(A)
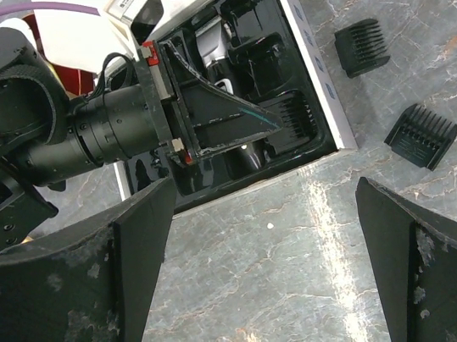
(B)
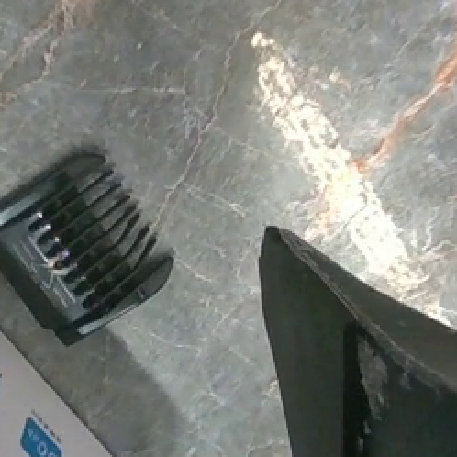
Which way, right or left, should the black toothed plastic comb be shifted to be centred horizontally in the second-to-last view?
left
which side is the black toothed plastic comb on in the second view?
left
